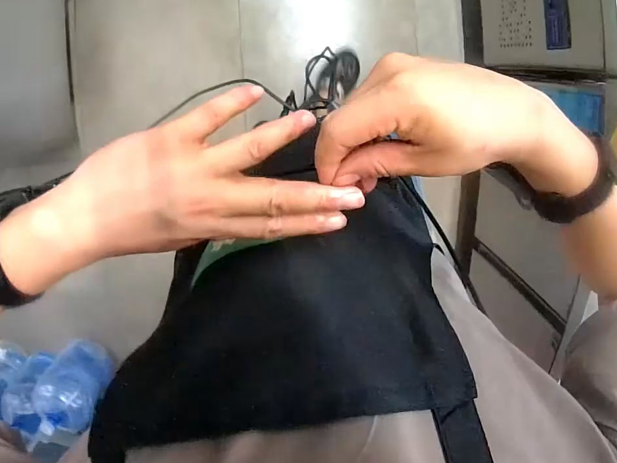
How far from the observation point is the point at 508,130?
186 mm

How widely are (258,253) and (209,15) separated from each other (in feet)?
4.106

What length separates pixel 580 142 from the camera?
0.663ft

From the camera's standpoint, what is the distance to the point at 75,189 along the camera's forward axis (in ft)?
0.638

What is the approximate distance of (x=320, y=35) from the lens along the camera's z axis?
4.104 feet

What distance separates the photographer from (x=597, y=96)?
0.692m

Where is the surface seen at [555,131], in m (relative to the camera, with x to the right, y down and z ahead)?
(0.143, -0.054, 0.195)

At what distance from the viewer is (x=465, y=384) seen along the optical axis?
0.195 metres

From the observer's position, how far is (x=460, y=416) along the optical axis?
0.180 meters

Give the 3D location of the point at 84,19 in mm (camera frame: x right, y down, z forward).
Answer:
(-829, -790, 1186)

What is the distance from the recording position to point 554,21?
75.9 cm

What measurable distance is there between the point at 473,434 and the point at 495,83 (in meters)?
0.177

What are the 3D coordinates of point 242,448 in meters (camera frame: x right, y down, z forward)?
(-0.031, 0.111, 0.183)

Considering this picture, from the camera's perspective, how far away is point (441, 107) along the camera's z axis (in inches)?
6.86
